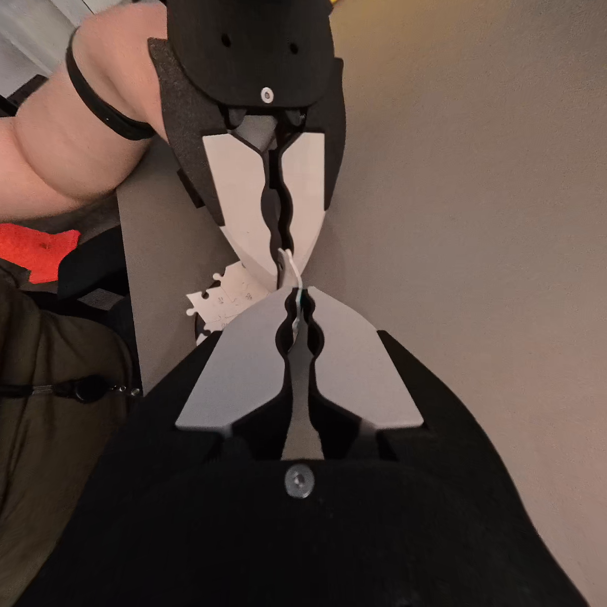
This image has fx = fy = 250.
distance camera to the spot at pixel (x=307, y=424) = 168mm
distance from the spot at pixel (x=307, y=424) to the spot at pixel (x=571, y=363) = 151mm
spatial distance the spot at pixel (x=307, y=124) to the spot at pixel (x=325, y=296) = 92mm
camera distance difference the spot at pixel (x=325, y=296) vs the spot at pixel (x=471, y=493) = 66mm
